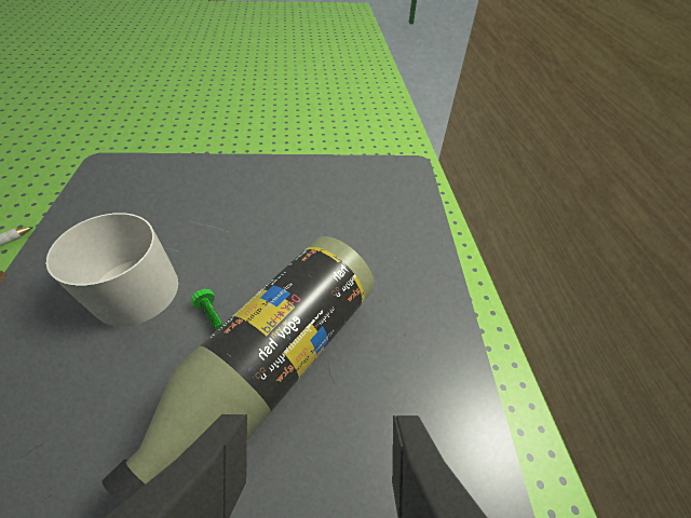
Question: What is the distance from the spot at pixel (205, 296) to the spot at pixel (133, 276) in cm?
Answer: 5.9

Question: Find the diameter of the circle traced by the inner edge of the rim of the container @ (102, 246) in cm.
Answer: 7.3

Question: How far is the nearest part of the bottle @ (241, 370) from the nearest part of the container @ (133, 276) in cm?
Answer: 7.9

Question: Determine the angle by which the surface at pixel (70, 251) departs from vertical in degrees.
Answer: 1

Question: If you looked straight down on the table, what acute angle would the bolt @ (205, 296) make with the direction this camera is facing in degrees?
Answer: 36

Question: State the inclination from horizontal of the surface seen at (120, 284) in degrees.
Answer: 90

